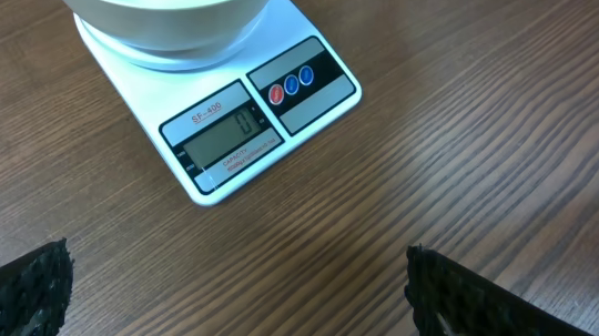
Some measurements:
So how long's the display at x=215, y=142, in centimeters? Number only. 5.1
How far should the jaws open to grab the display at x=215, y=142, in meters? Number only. 0.020
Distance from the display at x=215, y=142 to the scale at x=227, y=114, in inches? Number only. 0.8
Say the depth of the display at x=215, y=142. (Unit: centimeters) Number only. 24.0
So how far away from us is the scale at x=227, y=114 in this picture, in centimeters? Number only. 24.6
